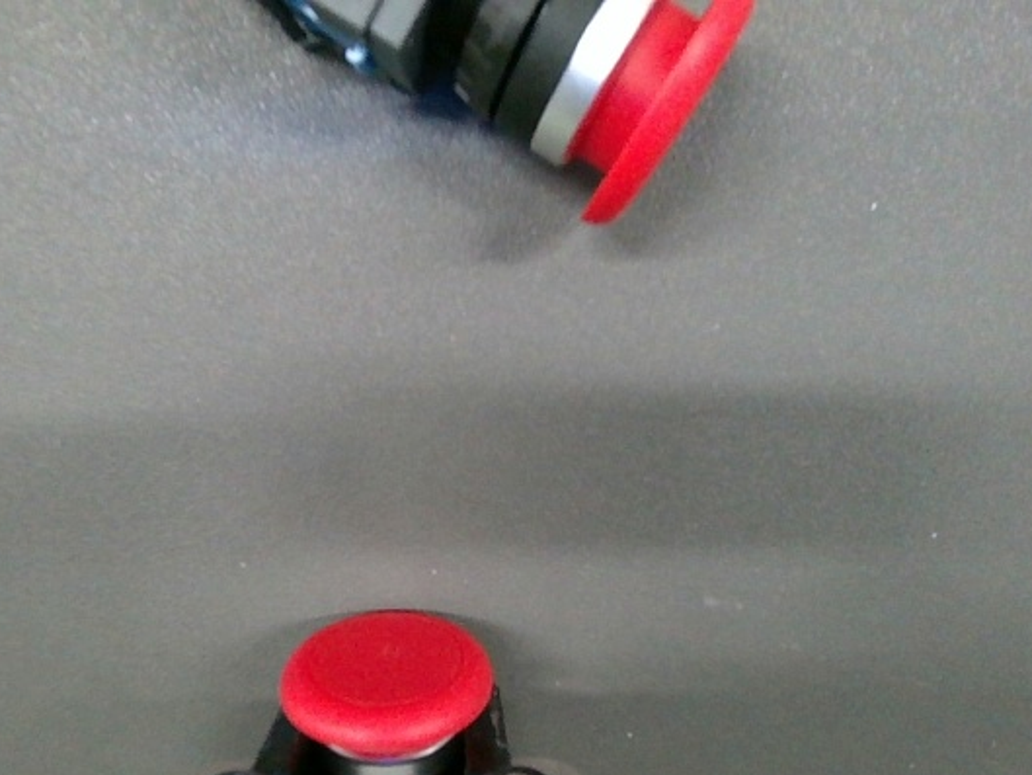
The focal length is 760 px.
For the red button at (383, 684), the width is 3.8 cm.
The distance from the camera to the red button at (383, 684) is 13.5 cm.
